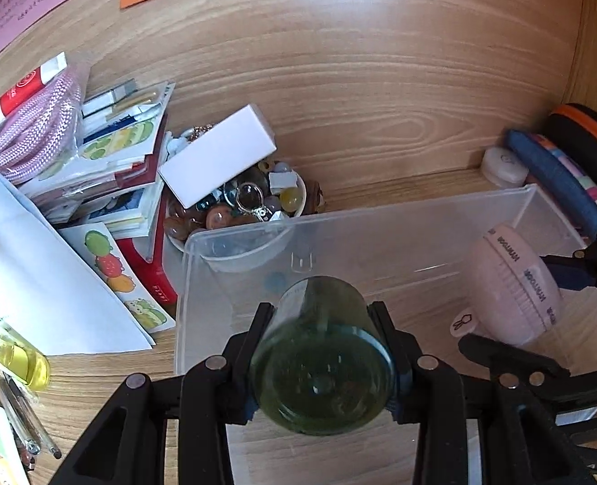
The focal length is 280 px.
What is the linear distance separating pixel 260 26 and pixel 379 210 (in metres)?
0.159

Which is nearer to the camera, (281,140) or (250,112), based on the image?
(250,112)

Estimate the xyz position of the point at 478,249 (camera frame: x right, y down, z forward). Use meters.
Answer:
(0.085, 0.004, 0.113)

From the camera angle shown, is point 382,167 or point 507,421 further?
point 382,167

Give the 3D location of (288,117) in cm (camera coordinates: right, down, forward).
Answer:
(-1.0, -10.5, 21.8)

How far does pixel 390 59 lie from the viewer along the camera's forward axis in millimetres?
193

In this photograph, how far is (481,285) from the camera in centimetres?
10.6

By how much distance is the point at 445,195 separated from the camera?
270mm

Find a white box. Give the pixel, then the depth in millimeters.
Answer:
[217, 160], 158 millimeters

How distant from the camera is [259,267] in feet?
0.606

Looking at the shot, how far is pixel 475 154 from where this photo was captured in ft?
0.944

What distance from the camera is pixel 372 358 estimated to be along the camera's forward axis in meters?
0.072

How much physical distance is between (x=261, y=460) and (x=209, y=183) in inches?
6.81

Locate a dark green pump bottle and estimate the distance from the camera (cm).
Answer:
(321, 378), 7.1 cm

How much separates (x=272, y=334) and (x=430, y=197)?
25.2 centimetres

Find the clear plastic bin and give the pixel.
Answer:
(242, 242)

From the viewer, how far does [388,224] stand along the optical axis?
0.162 meters

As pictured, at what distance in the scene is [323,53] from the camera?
0.599 ft

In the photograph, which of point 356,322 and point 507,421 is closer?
point 507,421

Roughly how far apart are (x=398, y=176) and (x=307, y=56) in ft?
0.546
